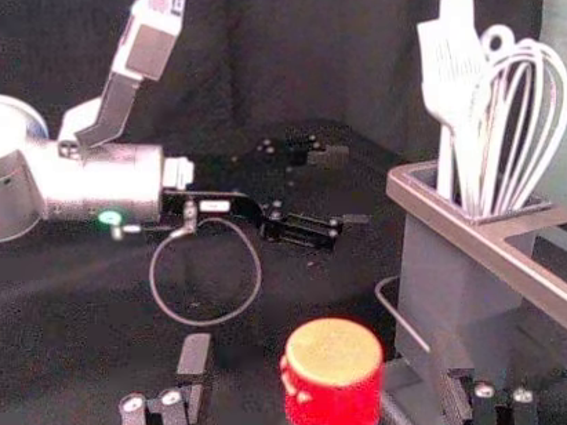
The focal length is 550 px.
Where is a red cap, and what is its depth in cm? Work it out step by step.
Pixel: (333, 360)
Edge pixels: (282, 380), (381, 380)
Apparent size = 381 − 282 = 99 px
Actual size ≈ 2.9 cm
Distance from the camera = focal length × actual size / apparent size = 550 × 2.9 / 99 = 16.1 cm
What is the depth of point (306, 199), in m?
0.642
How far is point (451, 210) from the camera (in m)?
0.265
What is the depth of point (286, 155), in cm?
43.1
